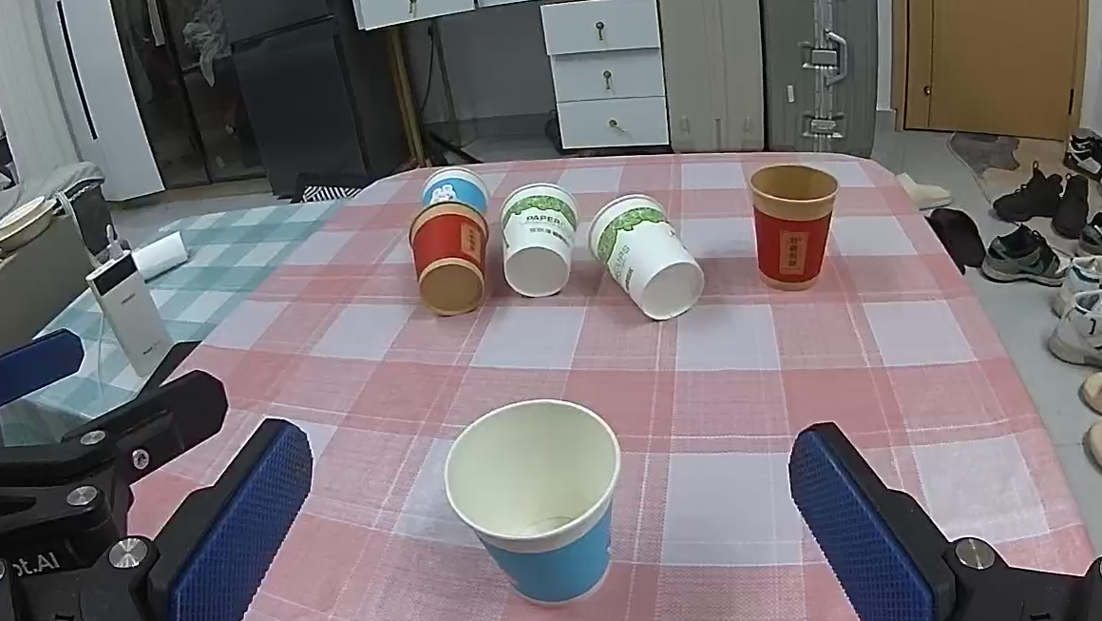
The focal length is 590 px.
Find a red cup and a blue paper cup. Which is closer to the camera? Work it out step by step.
Red cup: at (806, 217), depth ≈ 40.8 cm
Blue paper cup: at (452, 183), depth ≈ 57.7 cm
Depths: 40.8 < 57.7
Answer: red cup
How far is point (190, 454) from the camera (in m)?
0.367
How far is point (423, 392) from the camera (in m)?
0.407
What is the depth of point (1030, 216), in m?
1.312
